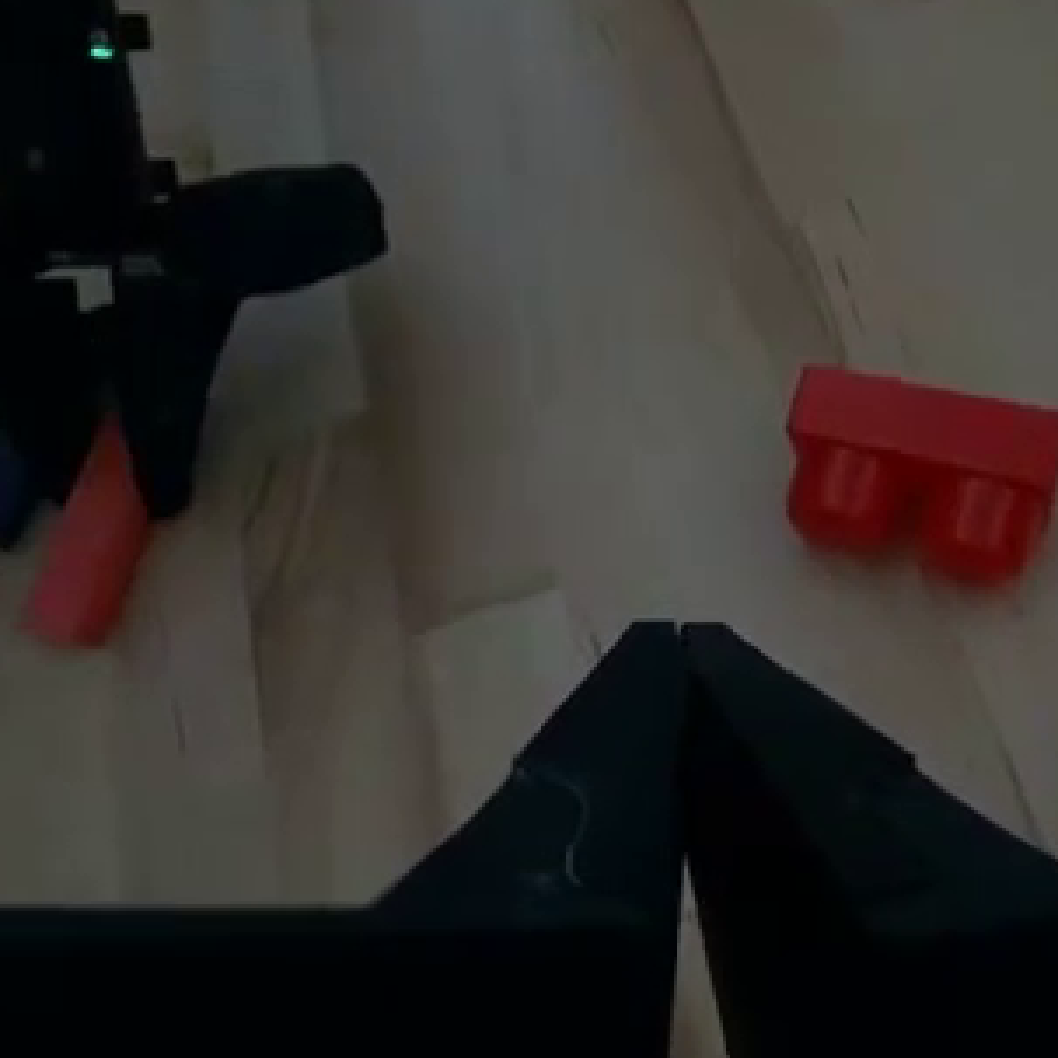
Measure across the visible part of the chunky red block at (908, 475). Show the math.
Physical span ≈ 5.9 cm
Endpoints: (796, 454), (1050, 503)
Apparent span = √((1050 - 796)² + (503 - 454)²) = 259 px
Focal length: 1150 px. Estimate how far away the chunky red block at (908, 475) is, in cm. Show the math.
Distance from the camera = focal length × physical span / apparent span = 1150 × 5.9 / 259 = 26.2 cm
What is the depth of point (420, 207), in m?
0.39
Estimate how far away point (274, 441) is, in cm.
36.4
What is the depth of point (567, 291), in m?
0.36
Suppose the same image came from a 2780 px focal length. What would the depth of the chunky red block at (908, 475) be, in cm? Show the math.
Distance from the camera = focal length × physical span / apparent span = 2780 × 5.9 / 259 = 63.3 cm
